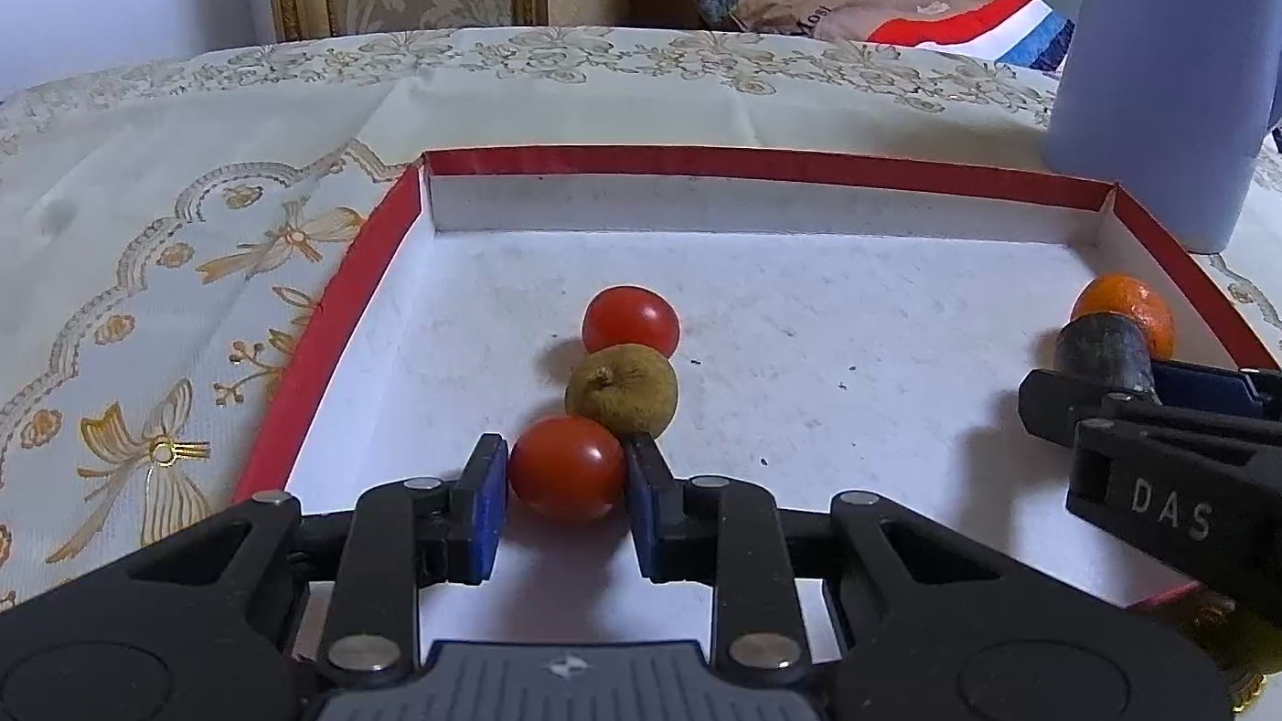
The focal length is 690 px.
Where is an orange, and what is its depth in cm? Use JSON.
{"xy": [1113, 291], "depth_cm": 18.2}
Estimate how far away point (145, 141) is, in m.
0.374
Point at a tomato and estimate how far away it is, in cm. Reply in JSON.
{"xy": [625, 312], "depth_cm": 19.3}
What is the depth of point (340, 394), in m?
0.178
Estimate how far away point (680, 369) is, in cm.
20.7
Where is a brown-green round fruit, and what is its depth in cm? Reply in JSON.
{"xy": [625, 387], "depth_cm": 16.9}
